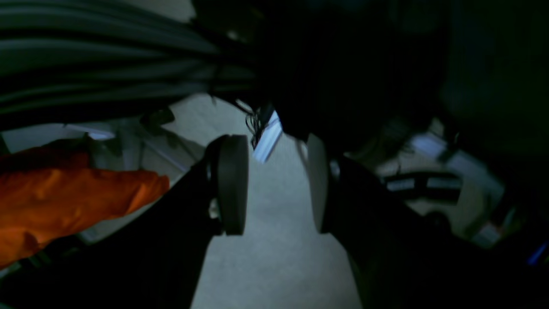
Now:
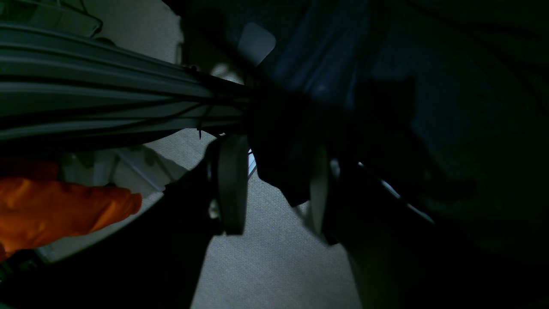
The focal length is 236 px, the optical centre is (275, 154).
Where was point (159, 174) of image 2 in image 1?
[183, 156]
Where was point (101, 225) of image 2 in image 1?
[135, 206]
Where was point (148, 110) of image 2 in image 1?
[148, 69]
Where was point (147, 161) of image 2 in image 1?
[170, 144]
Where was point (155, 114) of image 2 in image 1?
[158, 75]
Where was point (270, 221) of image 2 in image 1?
[297, 192]
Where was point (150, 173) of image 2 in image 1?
[175, 156]
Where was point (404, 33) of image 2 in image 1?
out of view
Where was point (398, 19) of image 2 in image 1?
out of view
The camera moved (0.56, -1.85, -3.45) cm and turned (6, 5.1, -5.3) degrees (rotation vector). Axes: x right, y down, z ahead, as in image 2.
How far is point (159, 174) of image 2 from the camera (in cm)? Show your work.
Same point in image 1: (183, 156)
Lens distortion: small
Corrected for the turn = (183, 156) rotated by (-6, -5.1, 5.3) degrees = (156, 171)
Shift in x = 156 - 159 = -3 px, too small to triangulate
Estimated depth ≈ 134.5 cm
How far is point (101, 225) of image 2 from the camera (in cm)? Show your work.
Same point in image 1: (135, 206)
Lens distortion: small
Corrected for the turn = (135, 206) rotated by (-6, -5.1, 5.3) degrees = (95, 221)
Shift in x = 95 - 101 = -6 px, too small to triangulate
Estimated depth ≈ 71.4 cm
